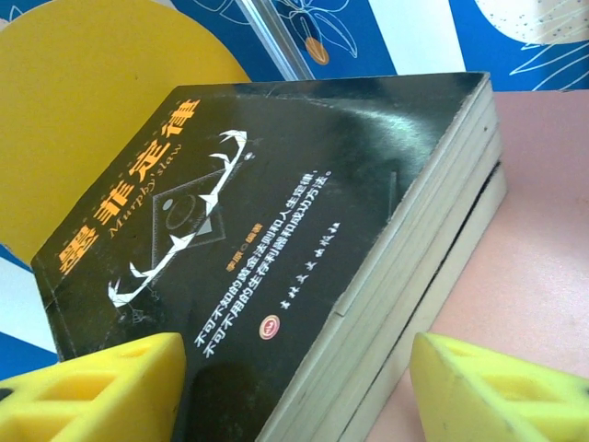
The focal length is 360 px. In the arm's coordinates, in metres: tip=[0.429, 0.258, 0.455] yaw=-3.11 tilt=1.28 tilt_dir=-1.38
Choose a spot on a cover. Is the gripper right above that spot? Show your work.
Cover: at (224, 234)
Where the gripper would land: (297, 350)
Offset right in the image ≈ -0.021 m
Offset up in the image ≈ 0.040 m
Image right, in the arm's axes = (cos(yaw), sin(yaw)) = (cos(-3.11), sin(-3.11)) = (-1.000, -0.032)
Image up, in the arm's axes = (-sin(yaw), cos(yaw)) = (0.032, -1.000)
Move = offset right * image right + offset up * image up = -0.021 * (-1.000, -0.032) + 0.040 * (0.032, -1.000) = (0.022, -0.039) m
Target = tip + move = (0.429, 0.258) + (0.022, -0.039) = (0.451, 0.219) m
Length of the move = sqrt(0.022^2 + (-0.039)^2) = 0.045 m
Lined up (within 0.02 m)? 0.045 >= 0.02, so no
